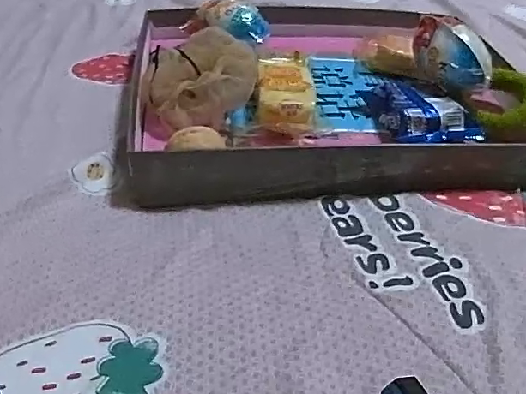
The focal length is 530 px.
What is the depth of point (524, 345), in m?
0.21
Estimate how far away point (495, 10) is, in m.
0.53
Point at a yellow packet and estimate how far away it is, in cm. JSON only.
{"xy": [286, 93], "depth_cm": 33.5}
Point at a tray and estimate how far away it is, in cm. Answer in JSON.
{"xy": [341, 170], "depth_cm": 30.0}
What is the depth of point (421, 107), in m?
0.32
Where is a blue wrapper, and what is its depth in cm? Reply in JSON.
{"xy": [419, 115], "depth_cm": 31.8}
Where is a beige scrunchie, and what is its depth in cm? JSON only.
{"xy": [204, 76], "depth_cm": 34.1}
